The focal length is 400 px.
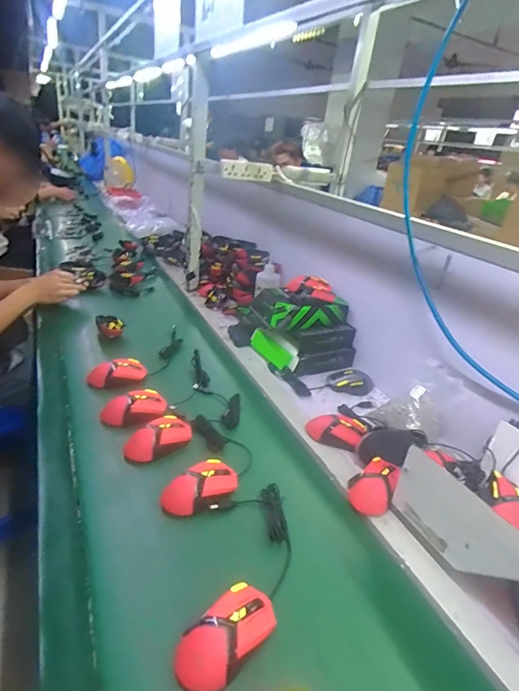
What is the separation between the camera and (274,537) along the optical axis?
586 mm

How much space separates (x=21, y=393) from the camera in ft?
4.023

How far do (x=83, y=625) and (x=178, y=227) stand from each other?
188.4cm

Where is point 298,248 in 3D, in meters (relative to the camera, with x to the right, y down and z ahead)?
(0.157, -0.392, 1.608)

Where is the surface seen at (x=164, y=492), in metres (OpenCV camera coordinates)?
(-0.149, 0.231, 0.627)

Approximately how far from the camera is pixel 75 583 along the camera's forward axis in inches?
20.60

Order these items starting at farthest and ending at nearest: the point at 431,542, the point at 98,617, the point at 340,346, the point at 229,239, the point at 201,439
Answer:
the point at 229,239 → the point at 340,346 → the point at 201,439 → the point at 431,542 → the point at 98,617

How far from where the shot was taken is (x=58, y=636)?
0.466 metres

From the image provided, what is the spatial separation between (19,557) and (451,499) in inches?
55.00

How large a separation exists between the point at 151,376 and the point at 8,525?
2.887 ft

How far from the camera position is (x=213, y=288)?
1463mm

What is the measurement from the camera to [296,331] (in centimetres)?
100.9

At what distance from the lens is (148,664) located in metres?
0.450

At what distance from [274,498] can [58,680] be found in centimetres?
34.3

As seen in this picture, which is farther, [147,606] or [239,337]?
[239,337]

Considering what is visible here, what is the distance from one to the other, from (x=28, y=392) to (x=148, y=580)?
91.5 centimetres

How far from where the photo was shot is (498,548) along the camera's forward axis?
1.609 feet

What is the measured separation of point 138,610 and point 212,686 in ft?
0.451

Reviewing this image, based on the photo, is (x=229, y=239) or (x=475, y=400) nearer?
(x=475, y=400)

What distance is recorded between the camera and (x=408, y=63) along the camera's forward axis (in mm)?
1781

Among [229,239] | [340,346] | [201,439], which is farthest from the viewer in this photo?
[229,239]

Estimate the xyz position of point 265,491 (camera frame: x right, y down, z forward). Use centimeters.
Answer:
(1.0, 24.3, 66.4)
